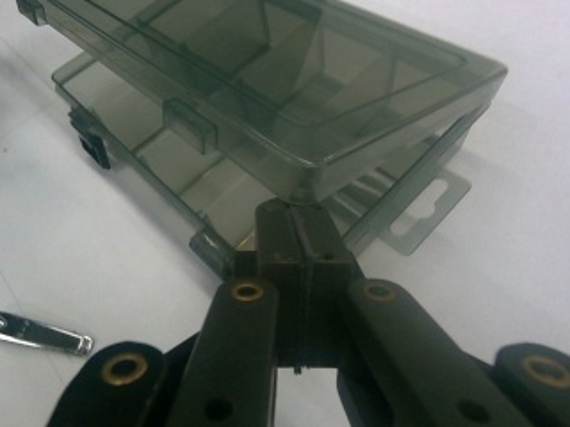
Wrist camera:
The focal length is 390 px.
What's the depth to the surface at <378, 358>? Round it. Roughly 6 cm
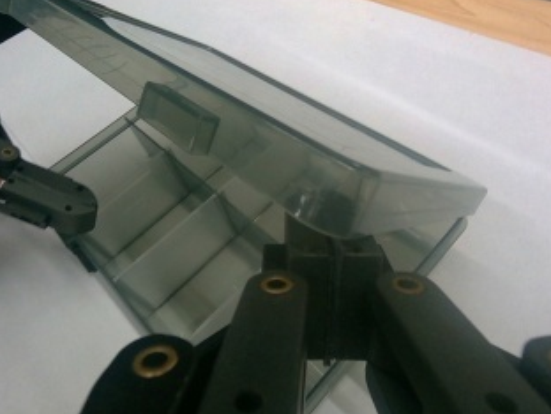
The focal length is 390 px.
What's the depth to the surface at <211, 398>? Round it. Roughly 5 cm
